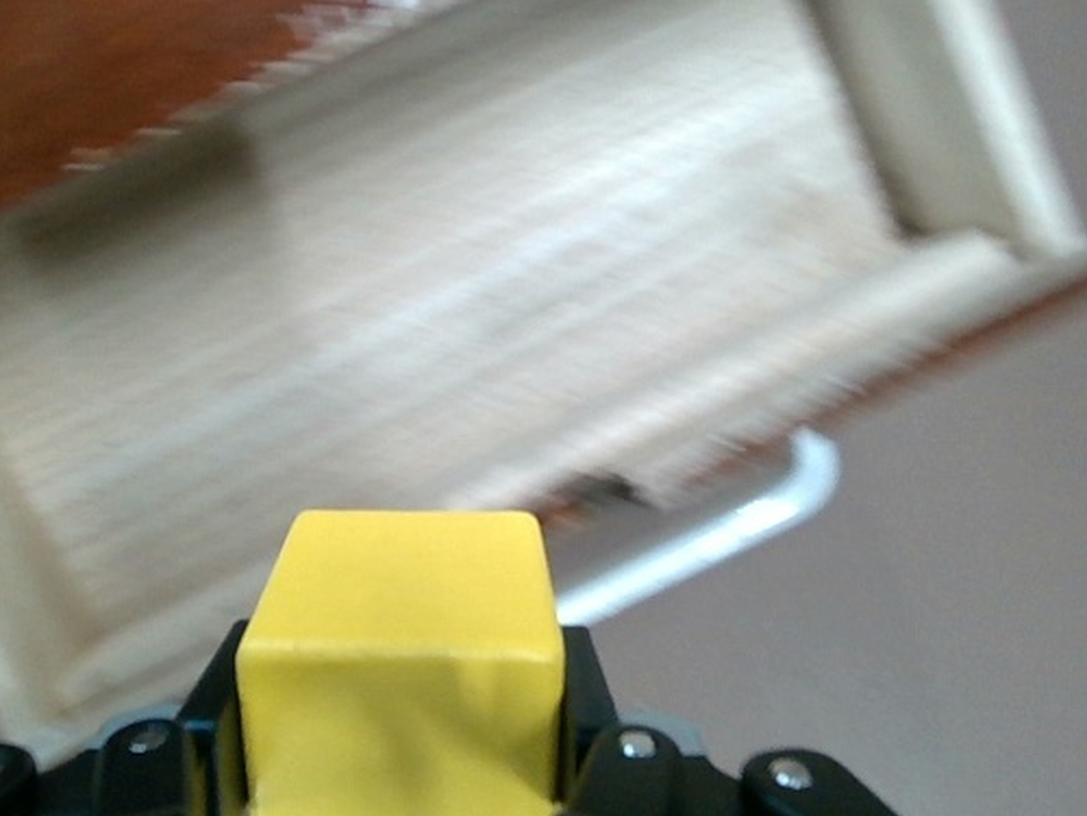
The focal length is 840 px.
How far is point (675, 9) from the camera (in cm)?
30.5
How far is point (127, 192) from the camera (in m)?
0.311
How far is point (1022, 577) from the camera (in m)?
0.417
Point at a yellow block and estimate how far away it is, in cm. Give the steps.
Position in the image: (403, 649)
Opposite edges: (240, 697), (561, 697)
Size in the image = 561 − 240 = 321 px
Real size ≈ 4.9 cm
Distance = focal length × real size / size in the image = 840 × 4.9 / 321 = 12.8 cm
